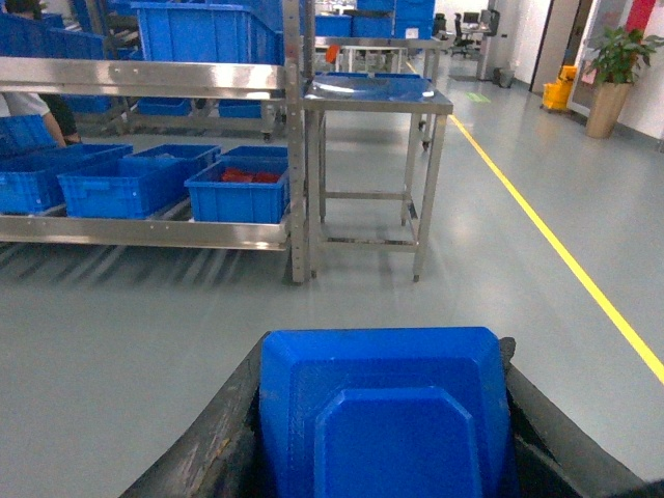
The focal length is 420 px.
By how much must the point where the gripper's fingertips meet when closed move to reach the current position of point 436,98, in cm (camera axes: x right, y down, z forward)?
(35.7, -64.7, 151.1)

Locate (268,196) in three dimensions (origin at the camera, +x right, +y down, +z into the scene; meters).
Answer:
(-0.270, -0.234, 1.557)

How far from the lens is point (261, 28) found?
1.40 m

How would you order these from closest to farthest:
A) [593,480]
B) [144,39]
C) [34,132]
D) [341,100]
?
[593,480] < [144,39] < [341,100] < [34,132]

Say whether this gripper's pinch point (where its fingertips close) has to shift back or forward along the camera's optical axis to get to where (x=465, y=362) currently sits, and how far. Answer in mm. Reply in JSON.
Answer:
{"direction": "back", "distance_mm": 32}

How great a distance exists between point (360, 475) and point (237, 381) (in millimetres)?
27

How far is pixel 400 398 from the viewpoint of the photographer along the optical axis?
6.6cm

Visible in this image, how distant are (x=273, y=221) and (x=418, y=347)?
5.131ft

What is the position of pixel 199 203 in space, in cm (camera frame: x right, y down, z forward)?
(-52.9, -21.0, 157.3)

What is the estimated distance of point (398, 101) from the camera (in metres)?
1.53

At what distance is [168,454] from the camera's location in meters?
0.06

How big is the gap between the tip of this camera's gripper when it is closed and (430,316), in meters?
1.66

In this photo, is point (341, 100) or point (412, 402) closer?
point (412, 402)

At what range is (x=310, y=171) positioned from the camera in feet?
5.50

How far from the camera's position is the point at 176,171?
73.87 inches

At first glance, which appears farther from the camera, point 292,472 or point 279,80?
point 279,80

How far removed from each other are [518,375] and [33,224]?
6.341ft

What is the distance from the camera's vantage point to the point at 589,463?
0.210 ft

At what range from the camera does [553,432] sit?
0.07 meters

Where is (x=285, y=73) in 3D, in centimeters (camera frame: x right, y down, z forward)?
(-18.5, -62.7, 140.3)

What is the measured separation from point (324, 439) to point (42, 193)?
1989 mm

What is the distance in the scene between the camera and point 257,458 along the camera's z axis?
0.261 ft

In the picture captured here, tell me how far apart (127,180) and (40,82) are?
38.9 cm

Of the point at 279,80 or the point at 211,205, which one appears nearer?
the point at 279,80

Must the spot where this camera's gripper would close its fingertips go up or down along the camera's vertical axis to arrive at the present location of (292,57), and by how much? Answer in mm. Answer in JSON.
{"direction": "up", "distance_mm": 694}

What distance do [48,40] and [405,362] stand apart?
85.93 inches

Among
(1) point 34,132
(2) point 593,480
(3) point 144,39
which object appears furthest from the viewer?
(1) point 34,132
